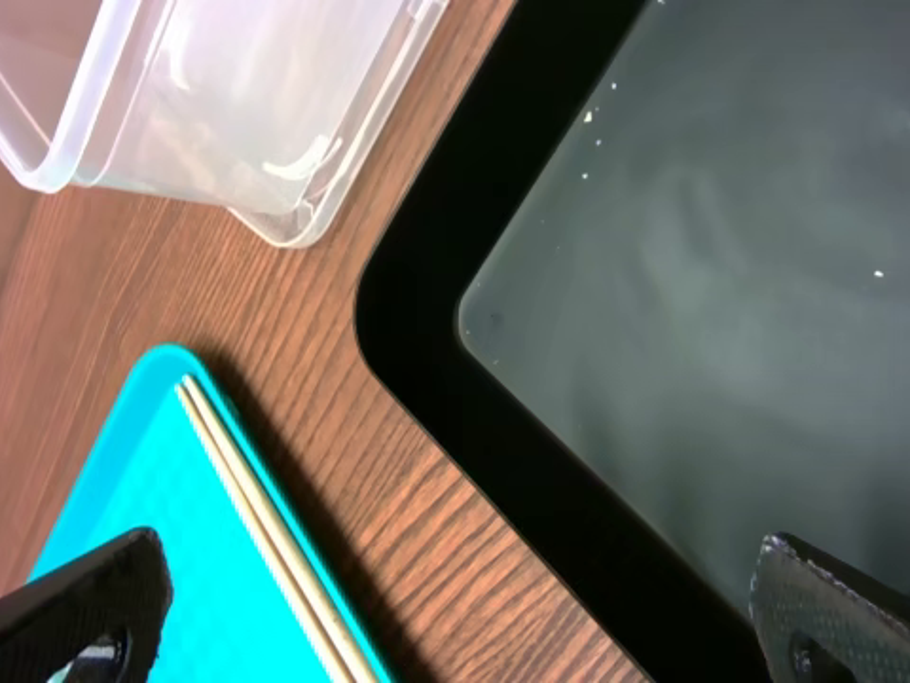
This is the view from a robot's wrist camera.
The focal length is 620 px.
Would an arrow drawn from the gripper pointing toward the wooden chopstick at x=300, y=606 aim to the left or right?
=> left
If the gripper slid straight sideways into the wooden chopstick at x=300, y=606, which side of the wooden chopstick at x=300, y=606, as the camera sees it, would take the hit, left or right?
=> right
